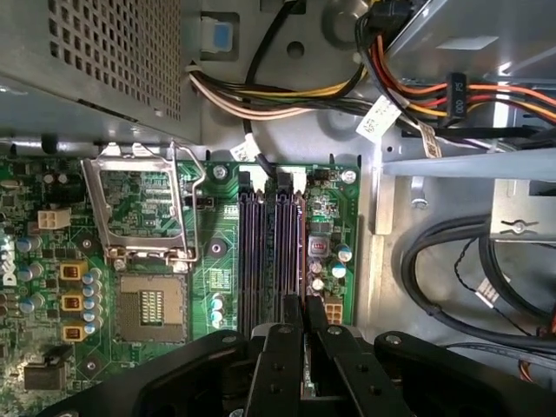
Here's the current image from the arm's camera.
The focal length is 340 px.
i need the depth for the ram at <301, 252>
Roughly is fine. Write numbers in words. One hundred ninety-three millimetres.
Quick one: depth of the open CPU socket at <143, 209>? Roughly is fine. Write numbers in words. One hundred ninety-five millimetres.
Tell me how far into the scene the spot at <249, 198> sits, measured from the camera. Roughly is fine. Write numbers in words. One hundred eighty-four millimetres.
